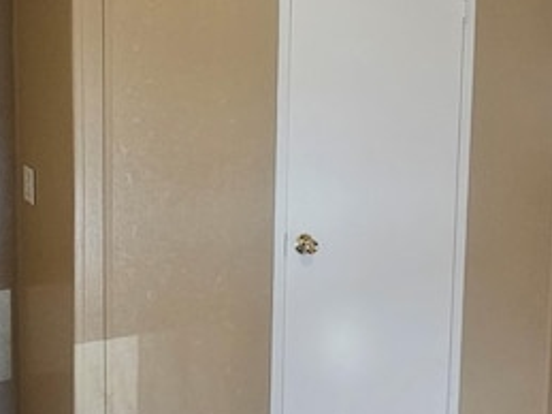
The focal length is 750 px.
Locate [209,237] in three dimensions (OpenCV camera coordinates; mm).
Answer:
(-188, 88, 2248)

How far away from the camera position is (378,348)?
2609 millimetres

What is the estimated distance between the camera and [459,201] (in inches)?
105

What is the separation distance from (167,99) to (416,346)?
49.6 inches

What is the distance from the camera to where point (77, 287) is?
2106 millimetres

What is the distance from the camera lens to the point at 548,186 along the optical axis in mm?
2822

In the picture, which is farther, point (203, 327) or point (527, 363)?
point (527, 363)

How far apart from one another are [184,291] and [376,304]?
2.30 feet

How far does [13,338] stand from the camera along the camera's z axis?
2.75 metres

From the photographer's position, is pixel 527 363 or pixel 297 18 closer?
pixel 297 18

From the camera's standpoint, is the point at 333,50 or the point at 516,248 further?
the point at 516,248

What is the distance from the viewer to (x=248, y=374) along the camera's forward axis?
93.3 inches

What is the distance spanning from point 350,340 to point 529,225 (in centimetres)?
85

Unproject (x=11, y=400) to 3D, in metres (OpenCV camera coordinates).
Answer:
(-0.92, 0.67, 2.80)

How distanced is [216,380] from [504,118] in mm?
1373

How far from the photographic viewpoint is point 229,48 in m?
2.19

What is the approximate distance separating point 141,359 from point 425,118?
120 centimetres

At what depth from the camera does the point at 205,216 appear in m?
2.23

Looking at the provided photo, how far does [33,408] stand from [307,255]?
103 cm

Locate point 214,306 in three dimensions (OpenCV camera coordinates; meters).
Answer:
(-0.18, 0.29, 2.29)

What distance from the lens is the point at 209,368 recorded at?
231 centimetres
